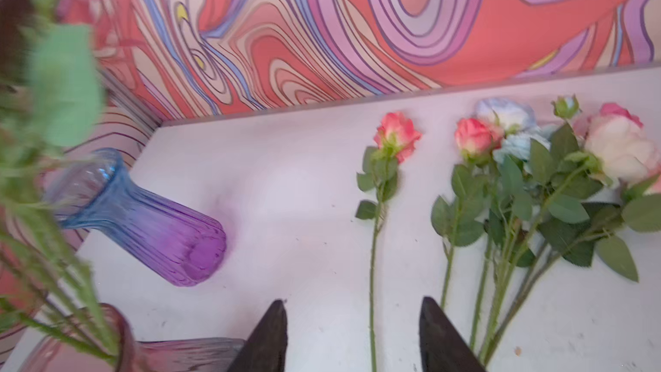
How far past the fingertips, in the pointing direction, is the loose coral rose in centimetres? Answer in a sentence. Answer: The remaining forward travel before the fingers are even with the loose coral rose is 36.7cm.
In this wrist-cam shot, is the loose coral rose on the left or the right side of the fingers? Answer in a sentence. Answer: Compared with the jaws, the loose coral rose is off to the right.
